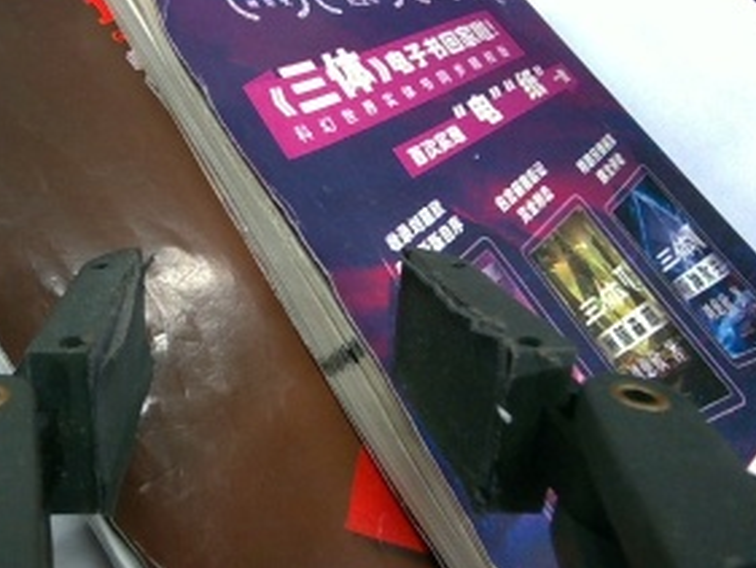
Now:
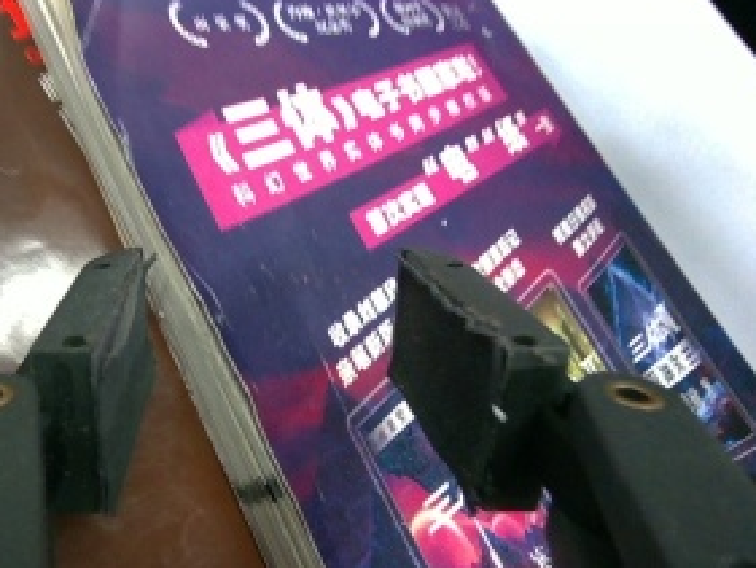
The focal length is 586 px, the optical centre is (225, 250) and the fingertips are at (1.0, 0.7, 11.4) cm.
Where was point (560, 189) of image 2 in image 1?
[581, 128]
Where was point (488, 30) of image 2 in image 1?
out of view
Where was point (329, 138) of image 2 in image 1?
[369, 90]
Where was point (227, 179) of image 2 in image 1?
[288, 121]
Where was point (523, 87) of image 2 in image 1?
[538, 45]
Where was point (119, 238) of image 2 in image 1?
[203, 173]
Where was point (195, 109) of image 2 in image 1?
[256, 68]
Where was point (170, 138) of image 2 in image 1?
[240, 90]
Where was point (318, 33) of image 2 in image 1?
[351, 7]
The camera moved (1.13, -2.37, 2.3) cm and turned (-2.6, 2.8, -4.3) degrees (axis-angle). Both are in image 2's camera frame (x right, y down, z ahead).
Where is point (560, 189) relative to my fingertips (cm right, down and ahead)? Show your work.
Match in image 1: (581, 128)
Lens distortion: small
Corrected for the turn = (581, 128) rotated by (2.6, -2.8, 4.3) degrees = (555, 129)
Parallax in y = 129 - 189 = -60 px
Pixels from centre = 129 - 250 = -121 px
Depth = (focal length × move down - pixels from centre × move ahead) / parallax = (586 × (-2.37) - (-121) × 2.3) / (-60) = (-1388.82 - (-278.3)) / (-60) = -1110.52 / (-60) = 18.5 cm
Right of the camera = (x - centre x) × depth / focal length = (560 - 225) × 18.5 / 586 = 10.6 cm
Down from the camera = (y - centre y) × depth / focal length = (189 - 250) × 18.5 / 586 = -1.9 cm
From the fingertips = (right, down, depth) - fingertips = (10.6, -1.9, 18.5) - (1.0, 0.7, 11.4) = (9.6, -2.6, 7.1) cm
Between the fingers? no
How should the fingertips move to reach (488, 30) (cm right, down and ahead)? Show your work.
Match in image 1: out of view, so can't triangulate
Depth ≈ 21.2 cm
Right of the camera = (x - centre x) × depth / focal length = (488 - 225) × 21.2 / 586 = 9.5 cm
Down from the camera = (y - centre y) × depth / focal length = (30 - 250) × 21.2 / 586 = -8.0 cm
From the fingertips = (right, down, depth) - fingertips = (9.5, -8.0, 21.2) - (1.0, 0.7, 11.4) = (8.5, -8.7, 9.8) cm
Between the fingers? no
